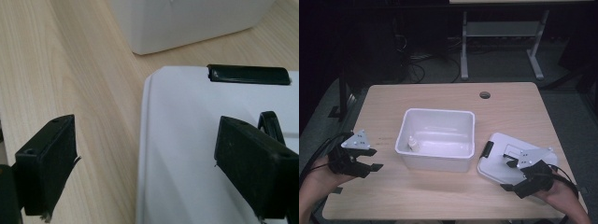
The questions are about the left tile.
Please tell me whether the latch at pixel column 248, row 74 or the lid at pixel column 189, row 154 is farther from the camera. The latch
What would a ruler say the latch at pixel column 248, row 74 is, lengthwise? 2.7 inches
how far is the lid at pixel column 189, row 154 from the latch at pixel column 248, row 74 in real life 3.6 inches
